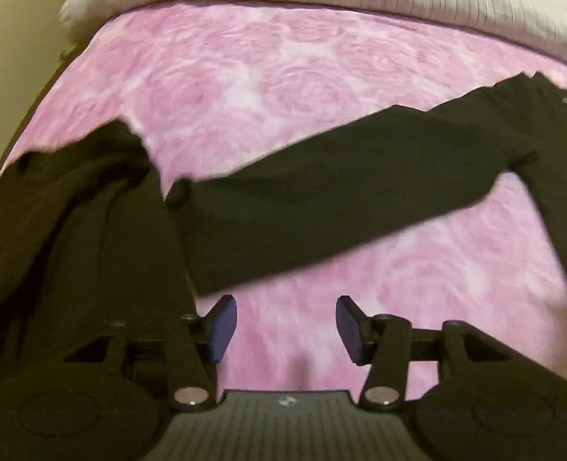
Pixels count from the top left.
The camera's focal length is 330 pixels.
(1) Measure the straight-line distance from the pink bedspread located at x=249, y=88 to point x=375, y=110.
Solution: 15.7 centimeters
